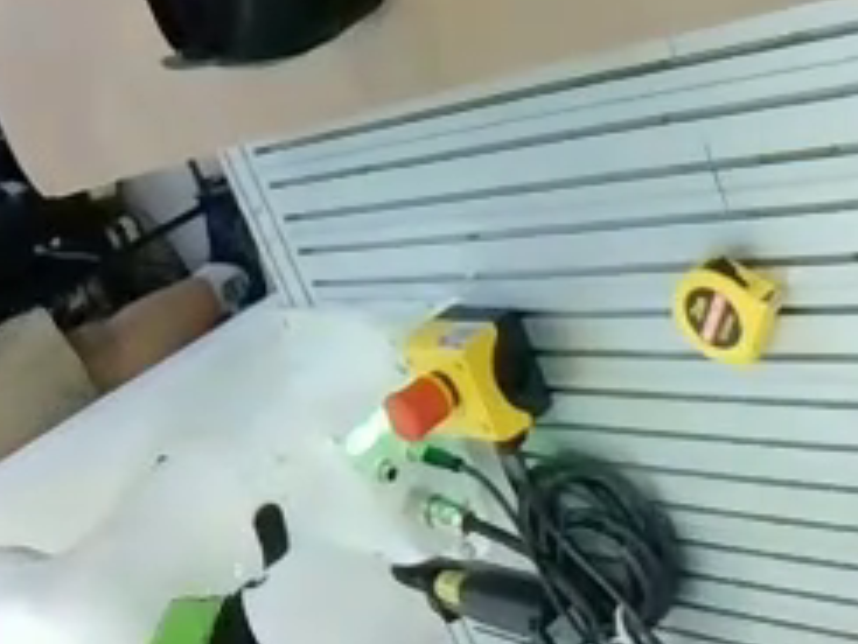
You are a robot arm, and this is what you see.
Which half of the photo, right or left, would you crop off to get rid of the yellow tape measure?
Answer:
right
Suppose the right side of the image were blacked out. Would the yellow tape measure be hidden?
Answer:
yes
